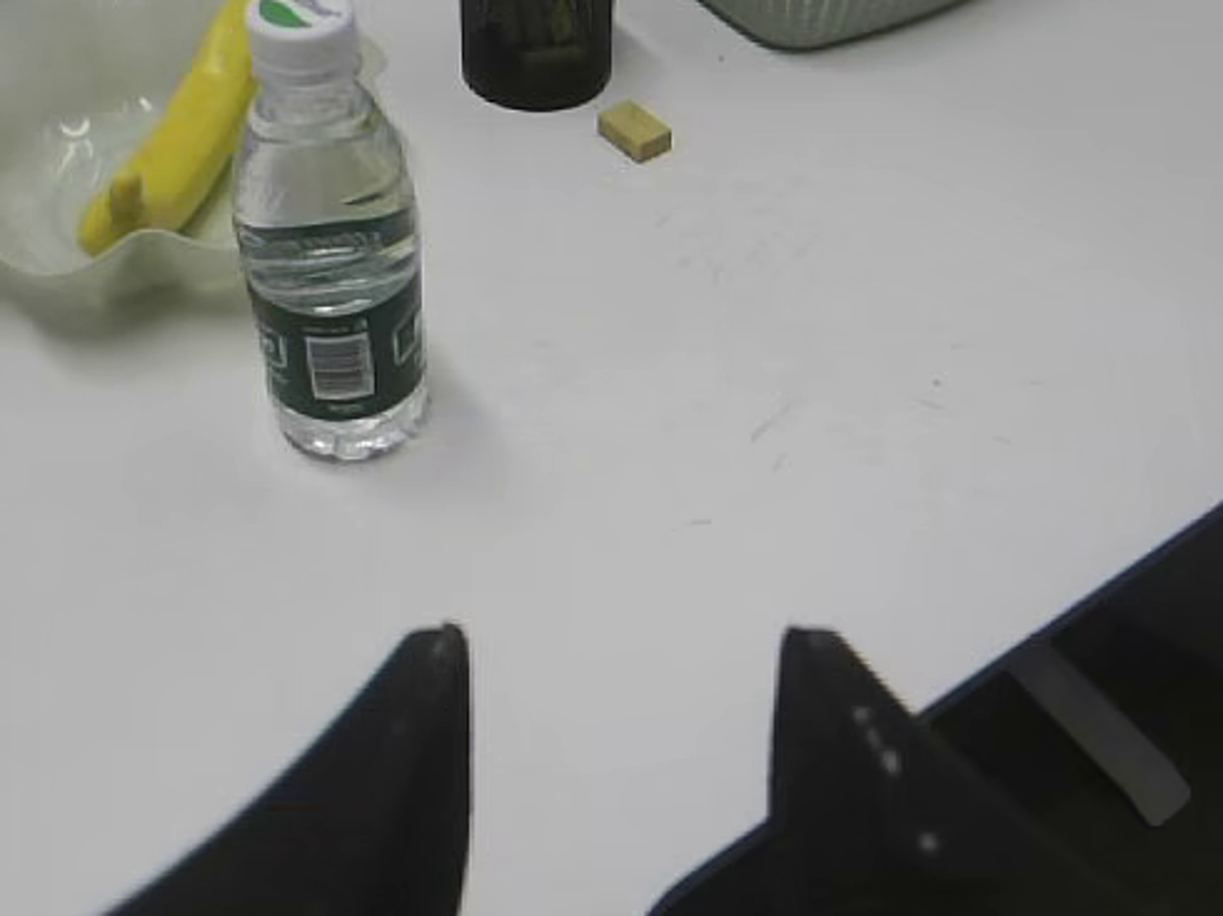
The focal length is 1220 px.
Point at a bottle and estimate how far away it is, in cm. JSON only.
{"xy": [323, 235], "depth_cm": 37.8}
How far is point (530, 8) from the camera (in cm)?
57.9
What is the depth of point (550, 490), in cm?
44.8
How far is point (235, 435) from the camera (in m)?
0.46
